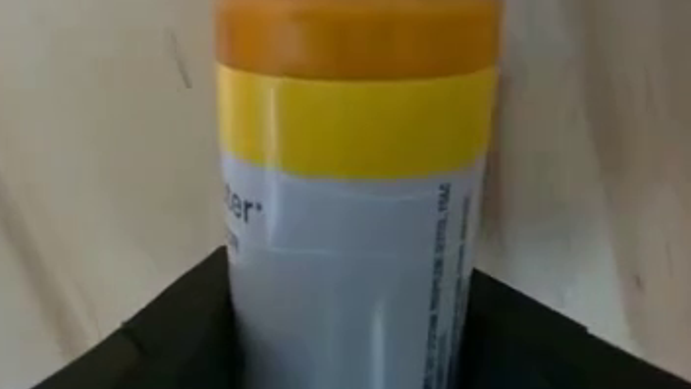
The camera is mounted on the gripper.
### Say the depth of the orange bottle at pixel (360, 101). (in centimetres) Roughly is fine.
Approximately 7 cm

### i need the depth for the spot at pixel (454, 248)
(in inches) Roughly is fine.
Approximately 3 in

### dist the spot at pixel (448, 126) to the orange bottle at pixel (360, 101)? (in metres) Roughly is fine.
Approximately 0.01 m

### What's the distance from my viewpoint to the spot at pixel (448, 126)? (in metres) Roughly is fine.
Approximately 0.07 m

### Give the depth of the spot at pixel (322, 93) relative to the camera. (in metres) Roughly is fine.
Approximately 0.07 m

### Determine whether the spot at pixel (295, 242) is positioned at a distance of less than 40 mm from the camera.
No

